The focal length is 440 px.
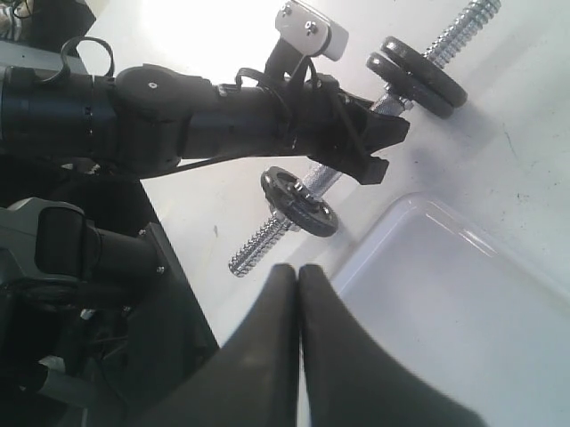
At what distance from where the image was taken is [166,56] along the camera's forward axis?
0.70 meters

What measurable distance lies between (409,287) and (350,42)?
0.29 meters

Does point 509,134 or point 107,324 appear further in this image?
point 107,324

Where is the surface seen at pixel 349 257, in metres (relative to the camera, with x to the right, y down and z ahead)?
(0.063, 0.062, 0.423)

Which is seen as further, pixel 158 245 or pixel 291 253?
pixel 158 245

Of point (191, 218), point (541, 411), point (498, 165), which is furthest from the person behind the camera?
point (191, 218)

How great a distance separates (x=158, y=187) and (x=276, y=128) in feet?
1.17

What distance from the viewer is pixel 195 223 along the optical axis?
0.56 m

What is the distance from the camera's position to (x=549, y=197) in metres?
0.35

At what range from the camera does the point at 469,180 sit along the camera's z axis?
38.8 cm

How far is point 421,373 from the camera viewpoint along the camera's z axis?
36.1cm

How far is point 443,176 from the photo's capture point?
1.317ft

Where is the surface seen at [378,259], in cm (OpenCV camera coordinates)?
(8.9, 6.2, 41.1)

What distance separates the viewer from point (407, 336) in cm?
37.6

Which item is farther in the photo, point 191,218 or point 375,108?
point 191,218

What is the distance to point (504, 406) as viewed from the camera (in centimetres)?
32.6

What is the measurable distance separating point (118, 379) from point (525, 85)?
55.3 centimetres

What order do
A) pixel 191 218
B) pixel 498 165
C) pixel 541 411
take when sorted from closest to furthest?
pixel 541 411
pixel 498 165
pixel 191 218

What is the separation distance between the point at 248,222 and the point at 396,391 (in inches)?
17.63

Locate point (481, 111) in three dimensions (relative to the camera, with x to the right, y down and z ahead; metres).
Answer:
(0.180, -0.074, 0.403)

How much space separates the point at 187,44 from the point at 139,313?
0.40 meters

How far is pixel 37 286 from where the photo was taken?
0.45m

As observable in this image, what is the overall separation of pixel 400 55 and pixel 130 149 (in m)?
0.21
